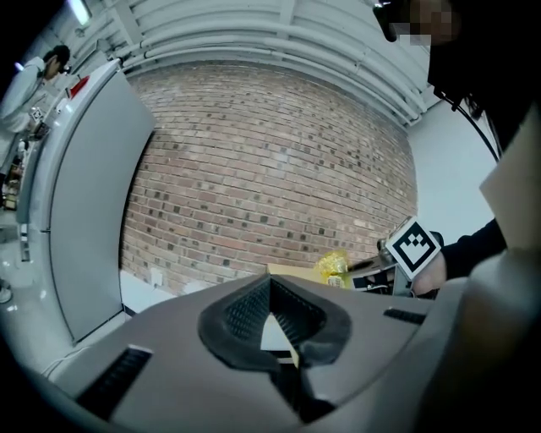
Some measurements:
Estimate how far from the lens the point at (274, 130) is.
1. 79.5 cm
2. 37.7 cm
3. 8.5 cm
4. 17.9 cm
1
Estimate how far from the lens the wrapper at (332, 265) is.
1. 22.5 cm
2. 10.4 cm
1
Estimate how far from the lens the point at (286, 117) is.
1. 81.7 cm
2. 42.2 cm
1
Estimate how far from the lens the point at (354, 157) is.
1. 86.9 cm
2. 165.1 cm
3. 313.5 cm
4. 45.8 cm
1
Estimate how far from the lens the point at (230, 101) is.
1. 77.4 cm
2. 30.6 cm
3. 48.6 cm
1
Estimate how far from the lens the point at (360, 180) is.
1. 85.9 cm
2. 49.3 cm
1
